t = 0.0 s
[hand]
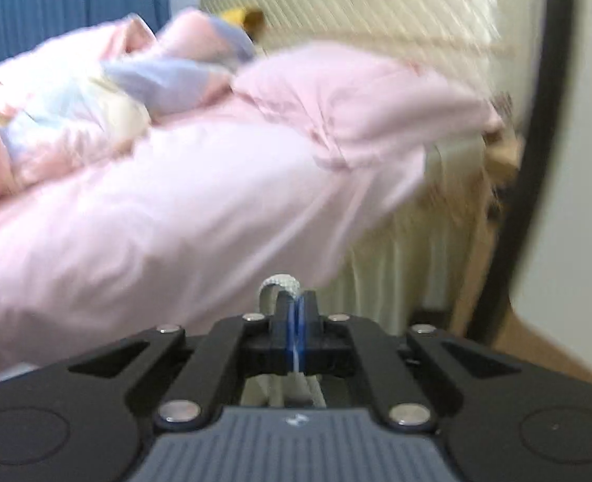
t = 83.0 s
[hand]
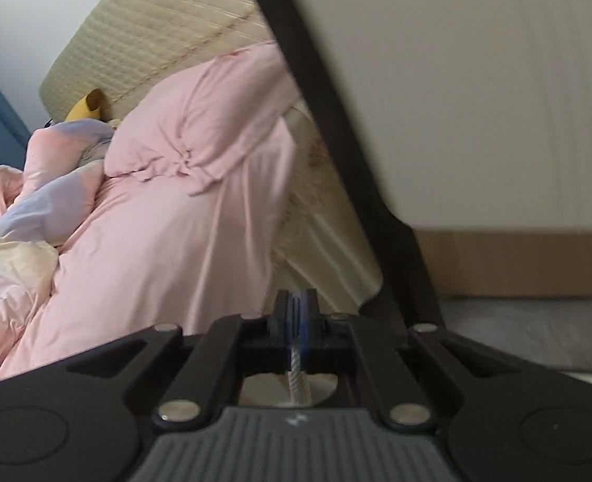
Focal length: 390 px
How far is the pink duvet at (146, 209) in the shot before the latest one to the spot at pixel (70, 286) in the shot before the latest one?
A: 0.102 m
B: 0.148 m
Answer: B: 0.148 m
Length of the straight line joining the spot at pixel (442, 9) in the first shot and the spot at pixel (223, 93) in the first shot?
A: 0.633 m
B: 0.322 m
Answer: A: 0.633 m
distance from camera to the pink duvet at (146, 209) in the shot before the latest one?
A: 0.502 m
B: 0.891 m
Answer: A: 0.502 m
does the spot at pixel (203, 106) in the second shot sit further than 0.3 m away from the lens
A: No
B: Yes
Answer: B: Yes
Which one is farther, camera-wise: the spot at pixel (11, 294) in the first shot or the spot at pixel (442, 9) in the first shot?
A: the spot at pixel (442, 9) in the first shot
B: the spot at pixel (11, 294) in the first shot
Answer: A: the spot at pixel (442, 9) in the first shot
